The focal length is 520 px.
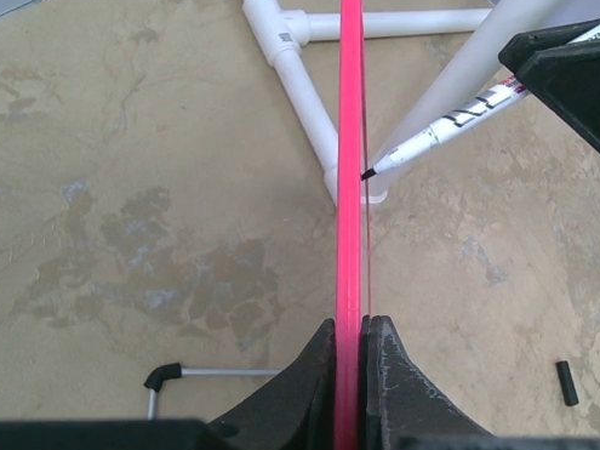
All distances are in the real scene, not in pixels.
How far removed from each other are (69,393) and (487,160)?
0.44 m

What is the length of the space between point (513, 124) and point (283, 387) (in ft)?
1.89

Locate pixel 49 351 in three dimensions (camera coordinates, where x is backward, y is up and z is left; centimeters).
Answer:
(-36.3, -8.2, 15.9)

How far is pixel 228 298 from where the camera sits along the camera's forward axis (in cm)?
40.8

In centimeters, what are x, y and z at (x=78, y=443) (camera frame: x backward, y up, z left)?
(-3.5, -1.4, 1.4)

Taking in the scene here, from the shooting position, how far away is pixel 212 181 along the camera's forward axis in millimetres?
446

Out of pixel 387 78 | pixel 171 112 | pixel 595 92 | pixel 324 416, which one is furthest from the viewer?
pixel 387 78

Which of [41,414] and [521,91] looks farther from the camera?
[41,414]

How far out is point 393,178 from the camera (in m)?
0.40

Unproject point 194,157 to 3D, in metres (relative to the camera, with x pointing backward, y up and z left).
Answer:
(-0.451, 0.056, 0.084)

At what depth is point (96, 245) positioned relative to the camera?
1.311 feet

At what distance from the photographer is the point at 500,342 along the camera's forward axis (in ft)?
1.50

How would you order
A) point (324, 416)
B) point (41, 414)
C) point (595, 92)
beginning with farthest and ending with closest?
point (41, 414) → point (595, 92) → point (324, 416)

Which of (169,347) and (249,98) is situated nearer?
(169,347)

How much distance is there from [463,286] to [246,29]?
0.32 meters

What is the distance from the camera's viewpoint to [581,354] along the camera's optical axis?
478mm

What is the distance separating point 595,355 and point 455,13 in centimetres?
41.6

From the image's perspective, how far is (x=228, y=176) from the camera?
45.1 cm

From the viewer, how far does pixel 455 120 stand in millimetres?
205

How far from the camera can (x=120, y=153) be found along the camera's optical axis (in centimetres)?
43.4

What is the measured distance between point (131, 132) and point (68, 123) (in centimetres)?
4.4

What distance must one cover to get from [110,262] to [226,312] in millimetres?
88

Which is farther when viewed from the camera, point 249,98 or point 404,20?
point 404,20
